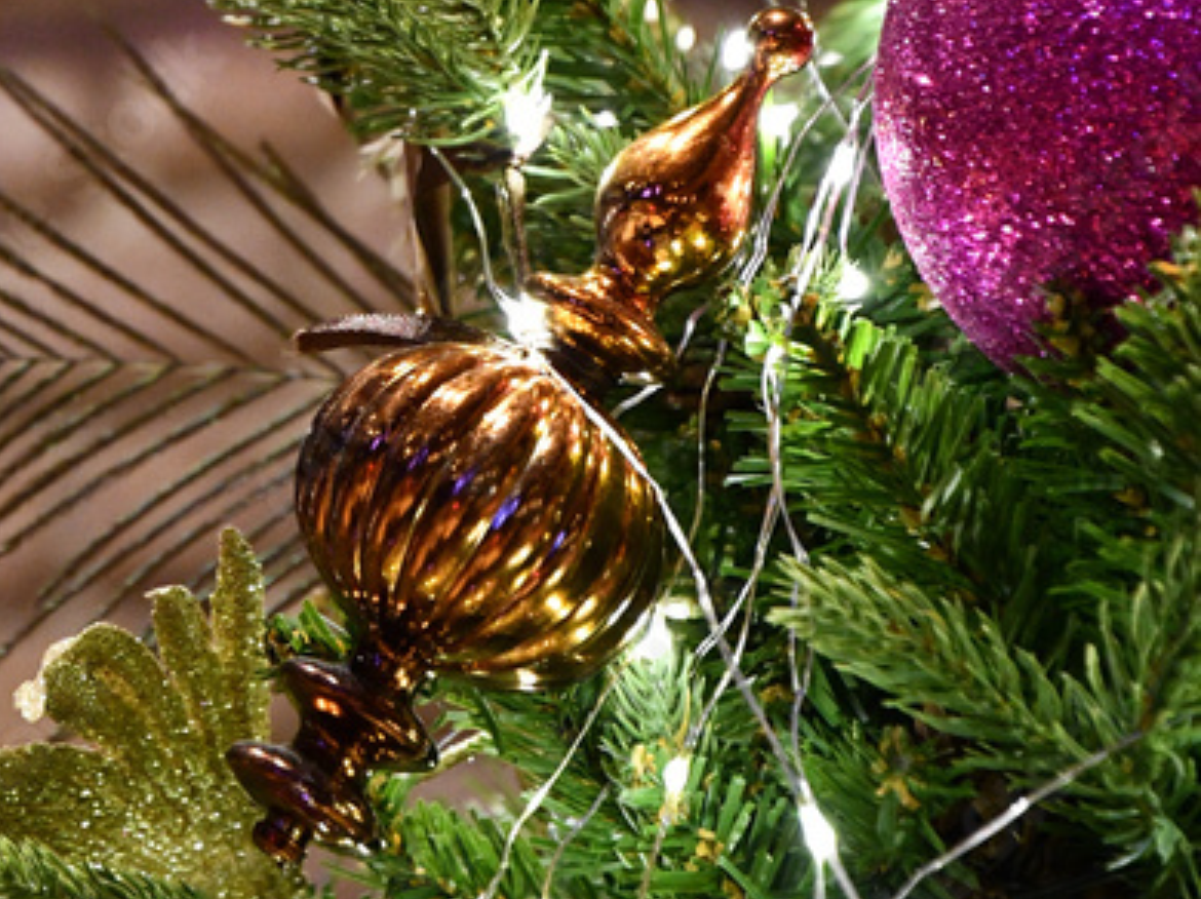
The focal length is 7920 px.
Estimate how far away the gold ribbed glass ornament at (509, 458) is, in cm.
110.1
